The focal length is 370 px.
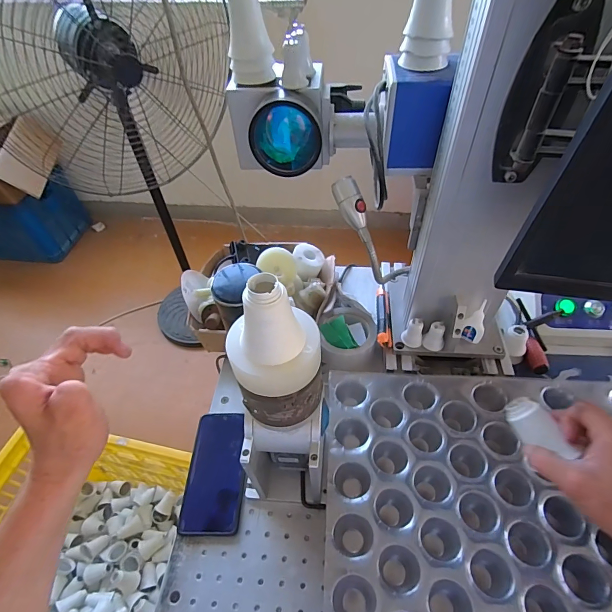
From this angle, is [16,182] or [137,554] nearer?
[137,554]

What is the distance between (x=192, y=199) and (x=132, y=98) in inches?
52.92

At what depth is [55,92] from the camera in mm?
925

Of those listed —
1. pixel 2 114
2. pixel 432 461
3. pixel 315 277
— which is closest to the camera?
pixel 432 461

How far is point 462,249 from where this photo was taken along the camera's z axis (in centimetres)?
46.2

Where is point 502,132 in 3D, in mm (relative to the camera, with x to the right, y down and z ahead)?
(189, -164, 363)

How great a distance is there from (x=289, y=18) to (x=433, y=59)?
1555 mm

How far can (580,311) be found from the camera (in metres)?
0.612

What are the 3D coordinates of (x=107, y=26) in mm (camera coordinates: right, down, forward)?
(-478, -668, 970)

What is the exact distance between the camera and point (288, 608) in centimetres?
38.4

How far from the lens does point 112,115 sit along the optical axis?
3.715 feet

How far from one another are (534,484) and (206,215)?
2.394 meters

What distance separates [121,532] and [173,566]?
2.638 feet

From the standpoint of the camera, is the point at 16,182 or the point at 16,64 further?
the point at 16,182

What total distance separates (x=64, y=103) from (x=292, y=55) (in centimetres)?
77.7

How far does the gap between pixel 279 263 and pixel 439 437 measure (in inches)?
14.88

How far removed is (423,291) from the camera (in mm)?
526

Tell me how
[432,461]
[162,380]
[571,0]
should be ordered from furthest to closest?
1. [162,380]
2. [432,461]
3. [571,0]

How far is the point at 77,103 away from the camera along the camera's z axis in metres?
0.973

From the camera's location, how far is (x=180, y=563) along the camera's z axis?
419mm

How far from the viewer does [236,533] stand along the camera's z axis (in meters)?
0.438

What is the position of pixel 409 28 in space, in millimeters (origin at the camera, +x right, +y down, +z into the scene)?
(113, -295, 421)

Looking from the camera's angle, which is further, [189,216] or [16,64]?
[189,216]
